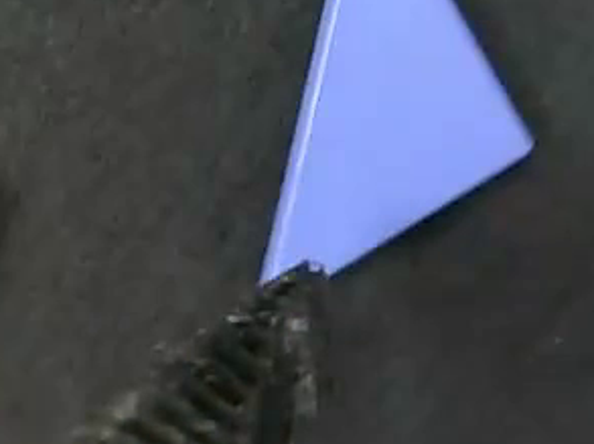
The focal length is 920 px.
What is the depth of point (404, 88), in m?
0.135
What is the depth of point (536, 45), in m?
0.146
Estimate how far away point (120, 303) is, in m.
0.148
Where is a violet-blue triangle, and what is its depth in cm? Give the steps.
Position in the image: (392, 92)
Edge pixels: (309, 66), (519, 114)
Span in pixels = √((519 − 309)² + (114 − 66)²) = 215 px
Physical span ≈ 3.3 cm
Distance = focal length × physical span ÷ span in pixels = 920 × 3.3 ÷ 215 = 14.1 cm
